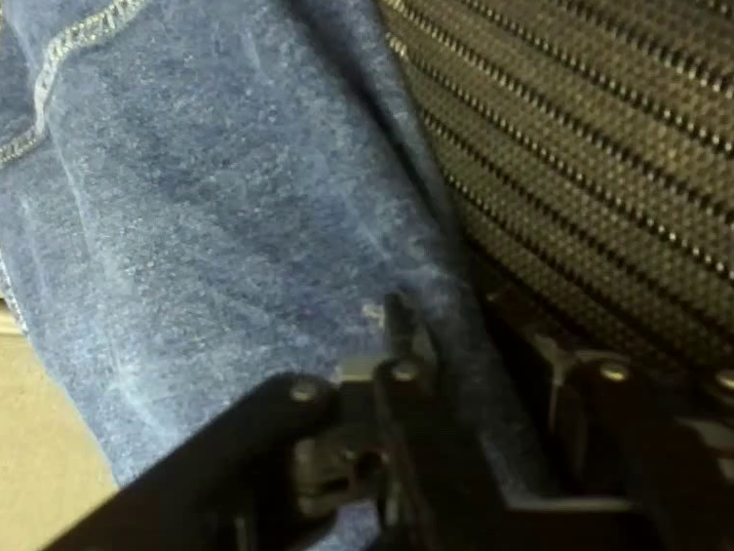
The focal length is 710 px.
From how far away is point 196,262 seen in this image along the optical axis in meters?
0.19

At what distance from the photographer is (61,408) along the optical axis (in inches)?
59.76

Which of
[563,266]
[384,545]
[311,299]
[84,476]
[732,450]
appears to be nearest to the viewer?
[384,545]

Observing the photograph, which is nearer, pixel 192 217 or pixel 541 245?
pixel 541 245

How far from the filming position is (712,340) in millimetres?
127

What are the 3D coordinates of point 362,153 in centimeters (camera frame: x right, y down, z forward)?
(-0.1, -2.9, 17.1)

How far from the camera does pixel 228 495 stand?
0.10m

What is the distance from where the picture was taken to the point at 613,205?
0.14m

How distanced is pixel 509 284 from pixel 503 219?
0.01 meters

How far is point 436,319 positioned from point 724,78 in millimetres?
69

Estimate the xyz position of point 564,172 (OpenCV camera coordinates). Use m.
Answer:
(0.039, -0.021, 0.145)

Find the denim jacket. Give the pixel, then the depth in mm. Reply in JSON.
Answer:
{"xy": [198, 180], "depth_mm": 197}

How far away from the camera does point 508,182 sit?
0.16 metres

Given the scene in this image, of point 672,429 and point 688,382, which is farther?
point 688,382

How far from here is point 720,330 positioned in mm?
126

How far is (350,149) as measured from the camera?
17.3 cm

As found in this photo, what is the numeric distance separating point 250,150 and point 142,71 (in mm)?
58

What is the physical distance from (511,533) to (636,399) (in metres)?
0.04
